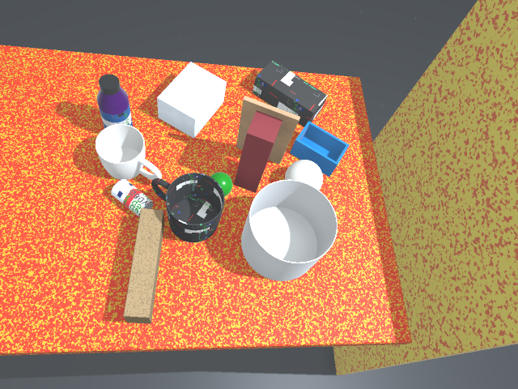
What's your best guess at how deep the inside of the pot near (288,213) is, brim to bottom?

9.5 cm

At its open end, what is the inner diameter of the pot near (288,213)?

13.1 cm

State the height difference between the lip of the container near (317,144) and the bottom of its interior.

4.0 cm

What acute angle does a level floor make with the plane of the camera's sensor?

28°

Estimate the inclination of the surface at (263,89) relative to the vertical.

0°

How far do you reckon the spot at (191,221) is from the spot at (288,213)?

16.7 cm

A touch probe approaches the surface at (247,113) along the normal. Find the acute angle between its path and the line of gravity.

79°

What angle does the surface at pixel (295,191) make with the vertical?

1°

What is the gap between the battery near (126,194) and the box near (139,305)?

0.4 cm

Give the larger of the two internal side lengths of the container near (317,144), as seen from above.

7.8 cm

